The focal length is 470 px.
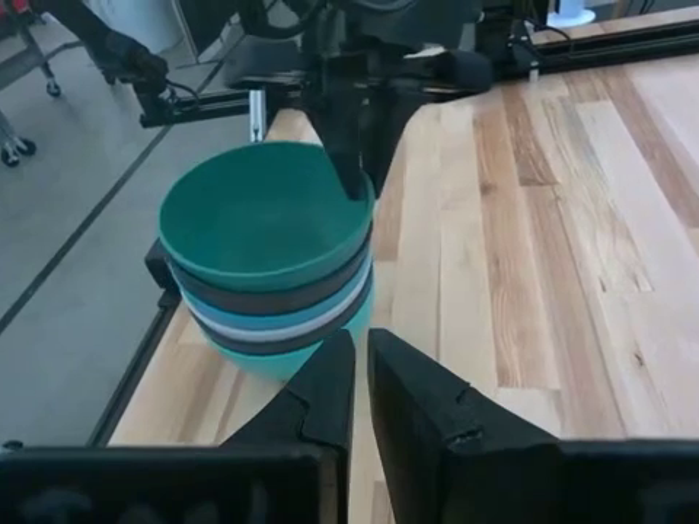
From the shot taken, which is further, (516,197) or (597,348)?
(516,197)

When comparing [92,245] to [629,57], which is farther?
[92,245]

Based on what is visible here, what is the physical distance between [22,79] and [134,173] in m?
2.598

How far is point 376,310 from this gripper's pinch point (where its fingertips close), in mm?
342

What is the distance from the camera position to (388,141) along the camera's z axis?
12.92 inches

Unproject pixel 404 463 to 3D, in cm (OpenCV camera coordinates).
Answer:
(0.9, 3.3, 7.8)

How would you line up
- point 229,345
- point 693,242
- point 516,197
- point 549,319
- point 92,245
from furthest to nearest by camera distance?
point 92,245 → point 516,197 → point 693,242 → point 549,319 → point 229,345

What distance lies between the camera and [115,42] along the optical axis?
0.774m

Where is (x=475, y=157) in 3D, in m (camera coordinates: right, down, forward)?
(0.157, -0.131, 0.610)

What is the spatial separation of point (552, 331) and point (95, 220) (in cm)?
243.6

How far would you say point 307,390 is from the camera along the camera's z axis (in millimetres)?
73

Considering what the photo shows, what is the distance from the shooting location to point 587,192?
523 mm

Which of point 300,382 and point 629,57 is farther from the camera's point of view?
point 629,57

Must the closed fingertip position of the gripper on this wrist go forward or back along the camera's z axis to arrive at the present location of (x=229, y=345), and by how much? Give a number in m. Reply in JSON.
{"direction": "forward", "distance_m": 0.203}

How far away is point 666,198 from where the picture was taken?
0.496m

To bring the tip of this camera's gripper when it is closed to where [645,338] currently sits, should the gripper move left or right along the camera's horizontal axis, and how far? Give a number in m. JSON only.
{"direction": "right", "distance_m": 0.228}

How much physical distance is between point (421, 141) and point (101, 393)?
1.388m

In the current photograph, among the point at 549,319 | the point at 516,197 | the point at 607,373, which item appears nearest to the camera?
the point at 607,373

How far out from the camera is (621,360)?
37.3cm

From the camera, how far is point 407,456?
0.076 meters

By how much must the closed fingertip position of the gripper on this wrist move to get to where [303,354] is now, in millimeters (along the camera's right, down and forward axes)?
(-34, 43, 208)

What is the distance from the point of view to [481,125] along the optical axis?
66.5 centimetres

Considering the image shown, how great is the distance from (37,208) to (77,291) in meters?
0.967

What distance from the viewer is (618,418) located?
34.1 cm

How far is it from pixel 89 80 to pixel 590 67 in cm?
449.8

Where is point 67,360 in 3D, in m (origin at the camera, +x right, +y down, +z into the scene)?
(-1.027, 0.358, 1.639)

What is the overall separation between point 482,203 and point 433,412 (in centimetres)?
50.0
